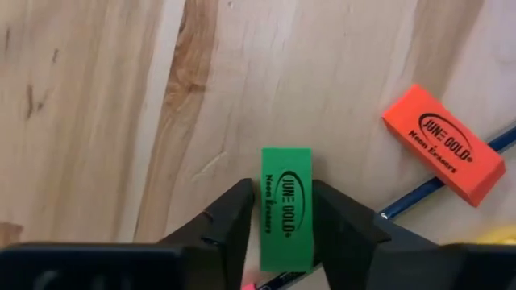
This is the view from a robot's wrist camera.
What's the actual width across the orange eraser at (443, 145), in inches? 0.8 in
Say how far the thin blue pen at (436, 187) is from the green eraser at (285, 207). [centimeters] 6.9 cm
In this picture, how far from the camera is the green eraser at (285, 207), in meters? 0.096 m
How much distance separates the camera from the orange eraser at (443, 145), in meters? 0.104 m
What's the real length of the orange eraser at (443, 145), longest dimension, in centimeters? 5.0 cm
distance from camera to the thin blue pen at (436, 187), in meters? 0.111 m
